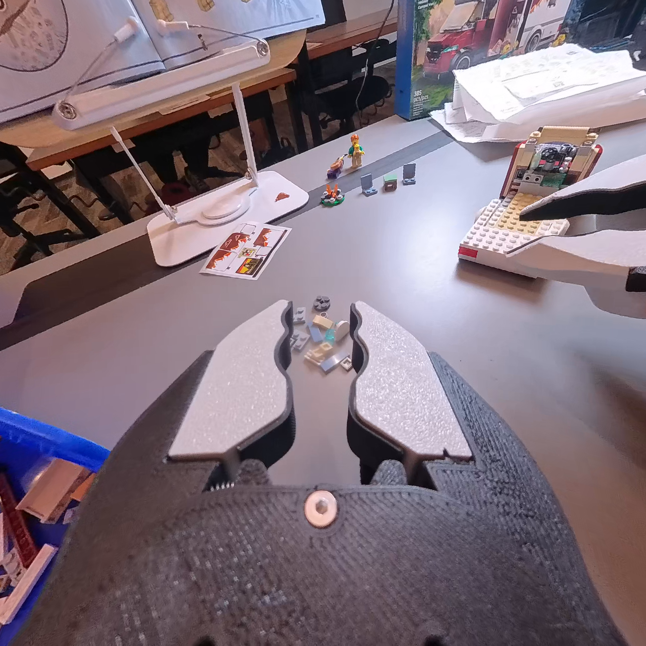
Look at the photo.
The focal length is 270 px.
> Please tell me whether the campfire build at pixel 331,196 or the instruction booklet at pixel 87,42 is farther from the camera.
The campfire build
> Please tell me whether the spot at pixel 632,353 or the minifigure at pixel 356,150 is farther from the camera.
The minifigure at pixel 356,150
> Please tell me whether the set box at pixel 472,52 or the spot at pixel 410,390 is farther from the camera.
The set box at pixel 472,52
